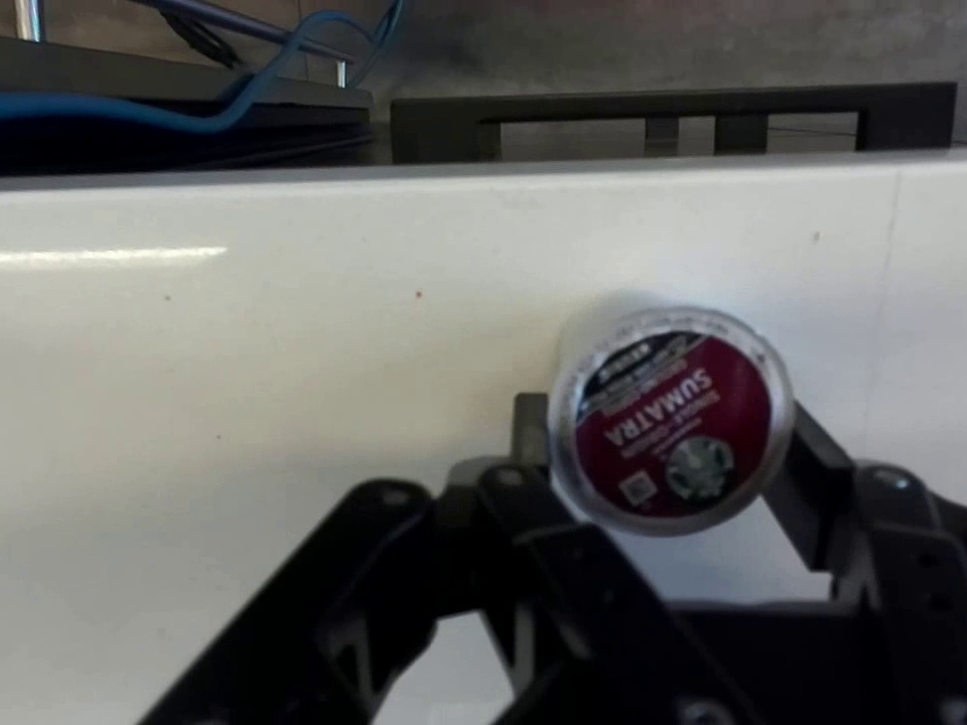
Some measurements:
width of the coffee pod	49 millimeters.
